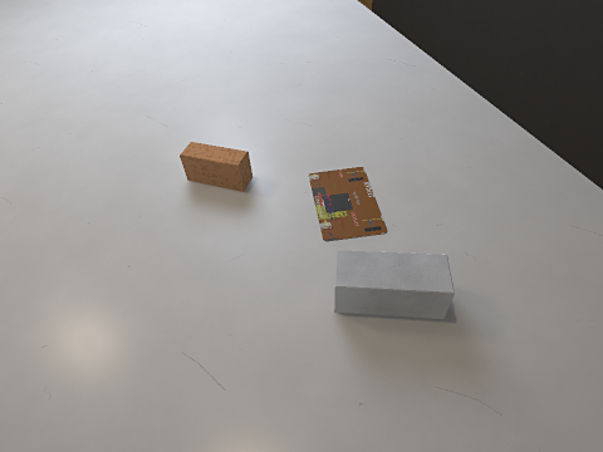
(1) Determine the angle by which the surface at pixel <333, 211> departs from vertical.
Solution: About 90 deg
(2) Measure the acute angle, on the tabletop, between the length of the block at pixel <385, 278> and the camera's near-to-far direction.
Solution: About 82 deg
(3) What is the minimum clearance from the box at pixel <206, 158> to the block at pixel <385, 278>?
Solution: About 12.6 cm
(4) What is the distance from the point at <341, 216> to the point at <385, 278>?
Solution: About 9.5 cm
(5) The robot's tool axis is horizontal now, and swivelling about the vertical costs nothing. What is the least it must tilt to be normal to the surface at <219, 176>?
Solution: About 0 deg
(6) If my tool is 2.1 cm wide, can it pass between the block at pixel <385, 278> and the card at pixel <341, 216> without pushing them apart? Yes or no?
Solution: Yes
